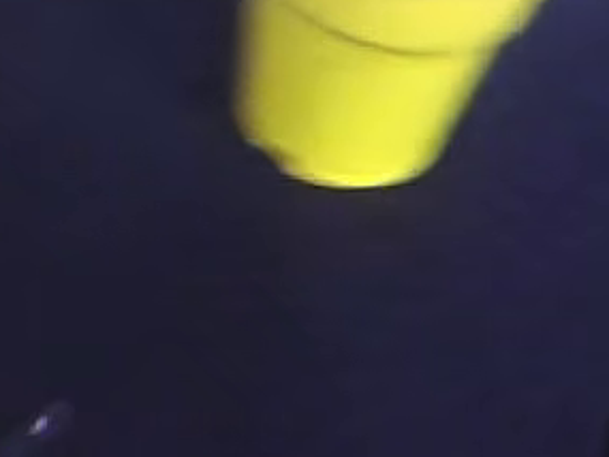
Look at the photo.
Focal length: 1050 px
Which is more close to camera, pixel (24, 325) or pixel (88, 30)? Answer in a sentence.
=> Weighing pixel (24, 325) against pixel (88, 30) for camera distance, the nearer is pixel (24, 325).
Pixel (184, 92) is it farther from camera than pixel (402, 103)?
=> yep
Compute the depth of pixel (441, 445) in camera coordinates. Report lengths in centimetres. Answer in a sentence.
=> The distance from the camera to pixel (441, 445) comes out to 21.4 cm.
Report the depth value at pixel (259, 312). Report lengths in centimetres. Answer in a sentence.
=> Pixel (259, 312) appears at a camera distance of 22.4 cm.
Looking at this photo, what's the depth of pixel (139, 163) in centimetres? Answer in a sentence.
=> The camera depth at pixel (139, 163) is 24.0 cm.
